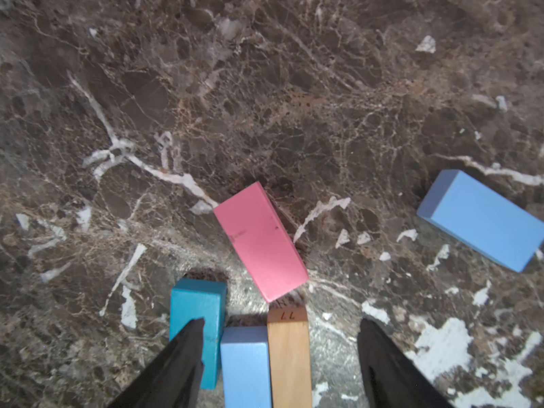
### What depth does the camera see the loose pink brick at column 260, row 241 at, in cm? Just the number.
12.8

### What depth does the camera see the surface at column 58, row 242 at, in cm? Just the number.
15.1

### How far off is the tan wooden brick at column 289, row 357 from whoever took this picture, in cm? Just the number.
13.6

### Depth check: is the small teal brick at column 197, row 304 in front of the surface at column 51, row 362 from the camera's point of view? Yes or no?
Yes.

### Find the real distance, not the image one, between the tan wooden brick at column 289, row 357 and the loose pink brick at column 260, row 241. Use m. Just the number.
0.069

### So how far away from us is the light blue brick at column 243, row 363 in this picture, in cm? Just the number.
13.9

